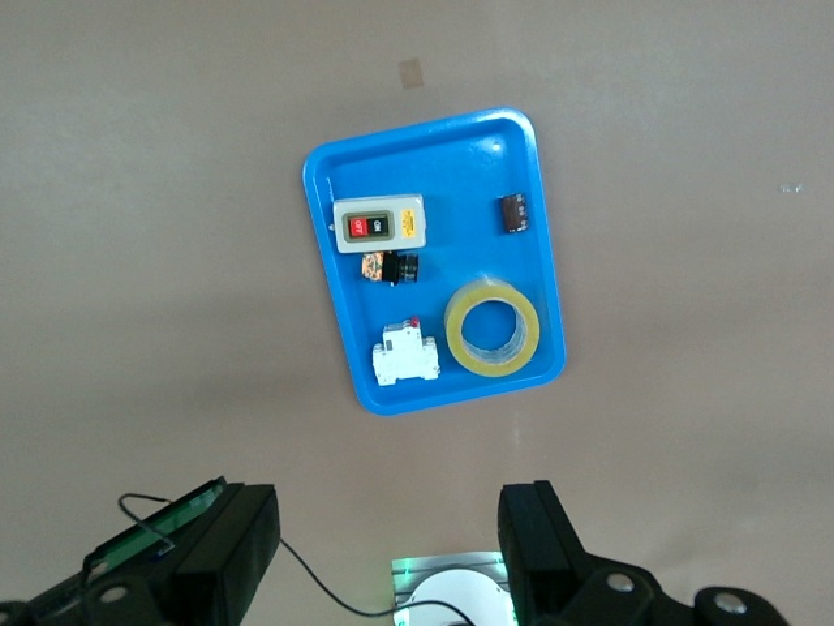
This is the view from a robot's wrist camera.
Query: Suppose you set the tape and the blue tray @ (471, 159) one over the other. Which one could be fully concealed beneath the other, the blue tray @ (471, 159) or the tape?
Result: The tape
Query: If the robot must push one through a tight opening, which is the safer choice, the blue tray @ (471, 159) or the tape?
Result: The tape
